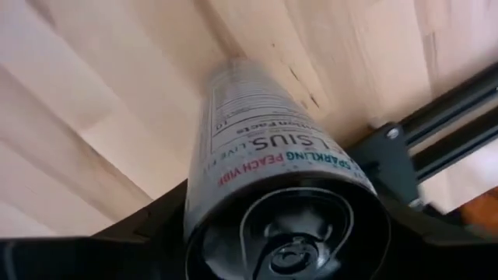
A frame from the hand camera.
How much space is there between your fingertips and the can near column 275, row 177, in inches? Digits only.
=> 2
